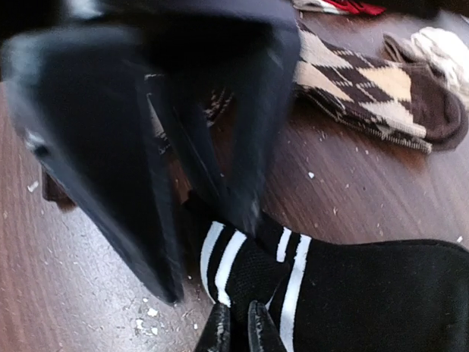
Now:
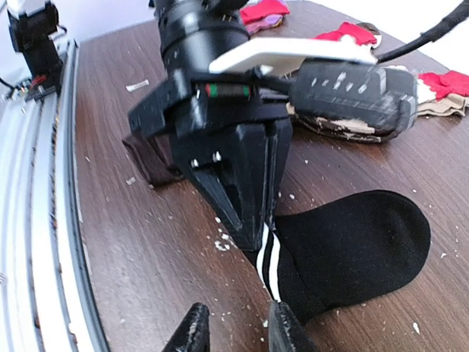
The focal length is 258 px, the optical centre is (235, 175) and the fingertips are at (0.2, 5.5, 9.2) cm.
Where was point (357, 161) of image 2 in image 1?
[391, 180]
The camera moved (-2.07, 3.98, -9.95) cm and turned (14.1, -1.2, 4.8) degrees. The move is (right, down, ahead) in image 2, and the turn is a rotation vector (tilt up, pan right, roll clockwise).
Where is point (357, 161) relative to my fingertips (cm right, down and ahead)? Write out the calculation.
In image 1: (391, 180)
Lens distortion: noticeable, but triangulation still works here
Corrected for the turn = (391, 180) rotated by (-14.1, 1.2, -4.8) degrees = (406, 231)
Shift in y = 231 − 161 = 70 px
Pixels from centre = 231 − 175 = 56 px
Depth = (focal length × move down − pixels from centre × move ahead) ÷ shift = (258 × 3.98 − 56 × (-9.95)) ÷ 70 = (1026.84 − (-557.2)) ÷ 70 = 1584.04 ÷ 70 = 22.6 cm
Right of the camera ≈ 11.5 cm
Down from the camera ≈ -1.4 cm
From the fingertips = (right, down, depth) − fingertips = (11.5, -1.4, 22.6) − (0.2, 5.5, 9.2) = (11.3, -6.9, 13.4) cm
Between the fingers? no
